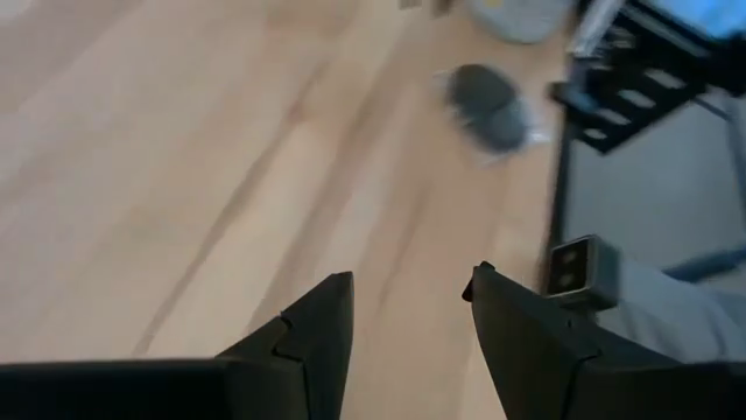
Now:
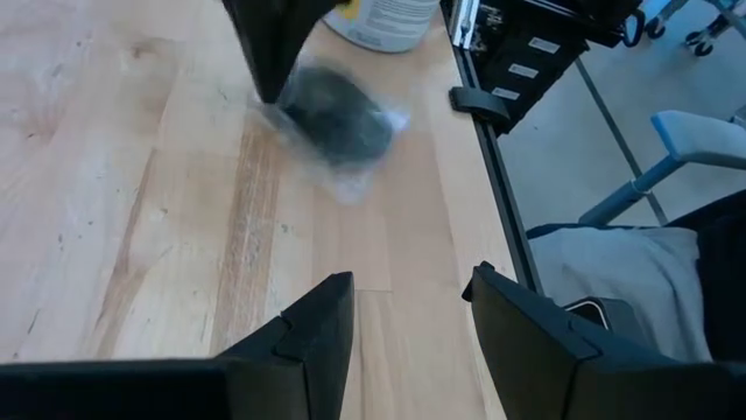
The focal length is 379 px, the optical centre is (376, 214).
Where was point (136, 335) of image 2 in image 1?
[297, 145]
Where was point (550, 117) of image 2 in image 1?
[675, 177]
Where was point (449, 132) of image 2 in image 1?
[538, 112]
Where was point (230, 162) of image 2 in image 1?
[375, 75]
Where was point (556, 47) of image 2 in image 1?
[675, 83]
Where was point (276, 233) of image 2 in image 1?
[390, 127]
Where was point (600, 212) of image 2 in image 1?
[681, 271]
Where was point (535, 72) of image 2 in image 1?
[652, 104]
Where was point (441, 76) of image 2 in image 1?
[550, 71]
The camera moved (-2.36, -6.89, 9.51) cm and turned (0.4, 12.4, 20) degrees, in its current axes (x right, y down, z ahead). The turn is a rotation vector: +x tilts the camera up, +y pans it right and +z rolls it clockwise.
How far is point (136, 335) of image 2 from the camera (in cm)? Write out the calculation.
Same point in image 1: (297, 145)
Lens distortion: small
With the camera's turn undone = (297, 145) rotated by (-0.4, -12.4, -20) degrees = (187, 191)
Shift in y = 191 - 335 = -144 px
Pixels from centre = 191 - 214 = -23 px
Depth = (focal length * move down - pixels from centre * move ahead) / shift = (379 * (-6.89) - (-23) * 9.51) / (-144) = (-2611.31 - (-218.73)) / (-144) = -2392.58 / (-144) = 16.6 cm
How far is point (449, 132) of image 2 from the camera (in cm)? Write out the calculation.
Same point in image 1: (538, 112)
Lens distortion: small
With the camera's turn undone = (538, 112) rotated by (-0.4, -12.4, -20) degrees = (409, 87)
Shift in y = 87 - 132 = -45 px
Pixels from centre = 87 - 214 = -127 px
Depth = (focal length * move down - pixels from centre * move ahead) / shift = (379 * (-6.89) - (-127) * 9.51) / (-45) = (-2611.31 - (-1207.77)) / (-45) = -1403.54 / (-45) = 31.2 cm
